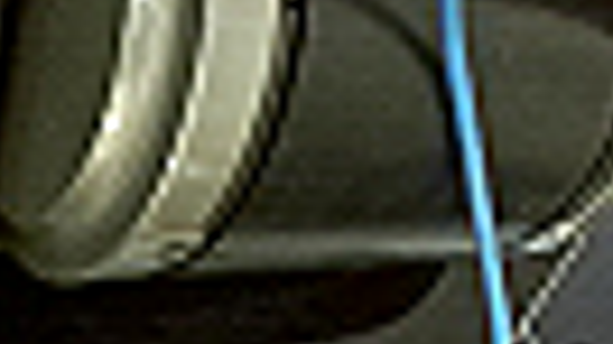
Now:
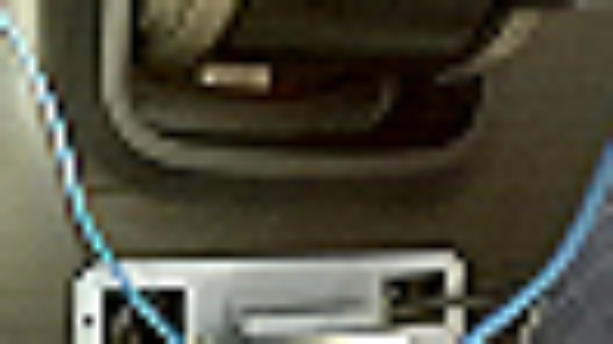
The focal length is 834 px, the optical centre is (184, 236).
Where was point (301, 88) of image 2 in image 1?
hidden
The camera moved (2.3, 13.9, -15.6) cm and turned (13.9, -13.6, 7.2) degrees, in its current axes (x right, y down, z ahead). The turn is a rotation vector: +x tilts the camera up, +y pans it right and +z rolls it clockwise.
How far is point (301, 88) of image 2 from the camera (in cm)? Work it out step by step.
Same point in image 1: hidden, so can't triangulate
Depth by eye ~ 47.1 cm
